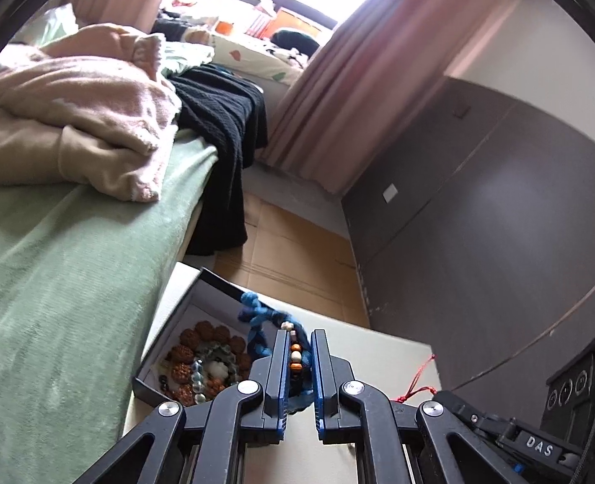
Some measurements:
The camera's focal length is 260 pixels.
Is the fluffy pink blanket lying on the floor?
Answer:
No, it's on the bed.
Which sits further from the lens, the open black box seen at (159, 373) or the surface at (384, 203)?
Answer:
surface at (384, 203)
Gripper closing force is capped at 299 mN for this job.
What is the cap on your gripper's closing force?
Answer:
299 mN
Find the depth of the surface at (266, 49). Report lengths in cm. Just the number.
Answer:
125.4
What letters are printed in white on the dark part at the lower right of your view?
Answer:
DAS
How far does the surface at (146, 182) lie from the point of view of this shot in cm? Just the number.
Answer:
29.1
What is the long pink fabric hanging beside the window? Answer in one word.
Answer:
Curtain
